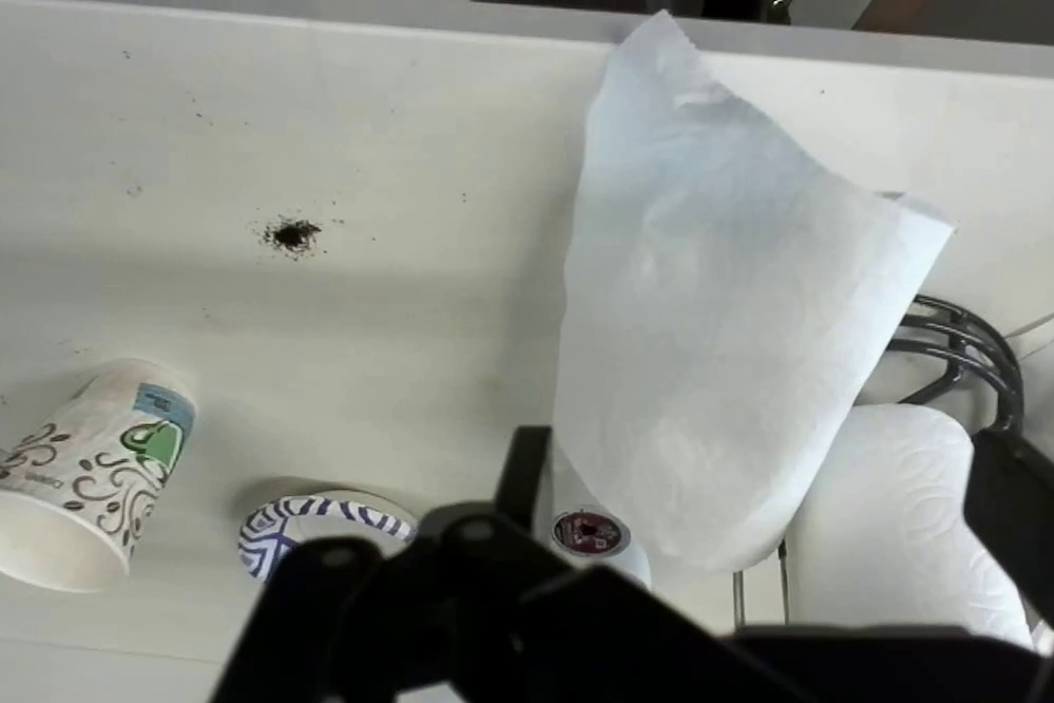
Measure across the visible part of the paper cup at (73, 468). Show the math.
True size: about 7.9 cm
Endpoints: (39, 428), (136, 542)
Size in the image = sqrt((136 - 39)^2 + (542 - 428)^2) = 150 px
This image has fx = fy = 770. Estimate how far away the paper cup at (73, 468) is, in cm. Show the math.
Distance from the camera = focal length * true size / size in the image = 770 * 7.9 / 150 = 40.6 cm
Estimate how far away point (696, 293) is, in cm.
28.8
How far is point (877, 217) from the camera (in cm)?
24.3
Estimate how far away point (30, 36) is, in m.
0.334
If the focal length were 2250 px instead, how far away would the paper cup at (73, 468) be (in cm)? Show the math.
Distance from the camera = focal length * true size / size in the image = 2250 * 7.9 / 150 = 118.5 cm
